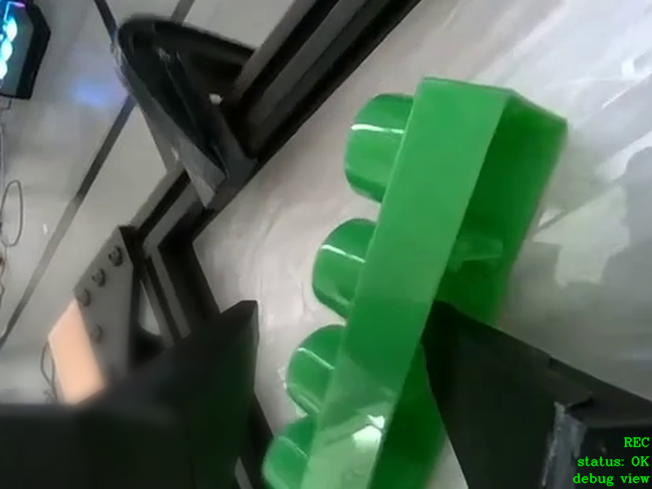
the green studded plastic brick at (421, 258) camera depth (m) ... 0.086
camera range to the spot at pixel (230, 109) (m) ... 0.143
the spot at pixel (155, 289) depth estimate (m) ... 0.176
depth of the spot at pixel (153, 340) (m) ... 0.186
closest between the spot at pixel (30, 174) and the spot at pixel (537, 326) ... spot at pixel (537, 326)
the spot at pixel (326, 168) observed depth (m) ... 0.141
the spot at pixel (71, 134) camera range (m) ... 2.078
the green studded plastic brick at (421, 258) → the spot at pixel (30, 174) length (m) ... 2.938
